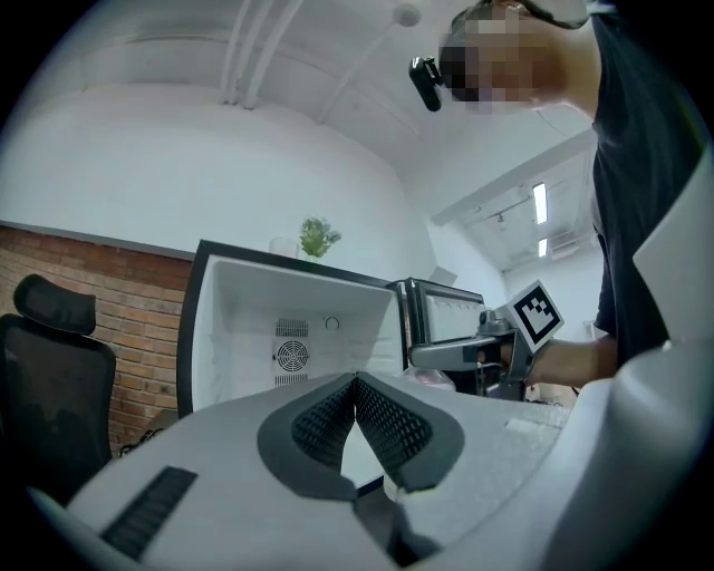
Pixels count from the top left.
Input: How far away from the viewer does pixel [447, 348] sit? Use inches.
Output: ~7.0 in
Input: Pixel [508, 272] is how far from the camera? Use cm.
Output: ~343.2 cm
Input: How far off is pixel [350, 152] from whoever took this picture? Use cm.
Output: ~143.5 cm
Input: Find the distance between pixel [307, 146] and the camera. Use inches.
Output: ~43.5 in
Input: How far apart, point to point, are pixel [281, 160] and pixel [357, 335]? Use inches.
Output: ~47.6 in
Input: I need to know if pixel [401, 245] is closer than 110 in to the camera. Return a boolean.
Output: True
